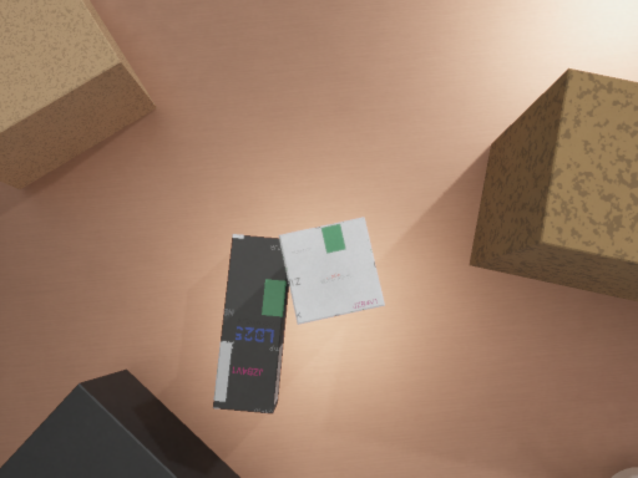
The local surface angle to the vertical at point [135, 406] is 0°.
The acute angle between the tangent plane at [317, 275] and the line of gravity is 90°.
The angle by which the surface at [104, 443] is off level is 0°.
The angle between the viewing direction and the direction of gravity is 8°.
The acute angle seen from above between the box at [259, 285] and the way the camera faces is 5°.
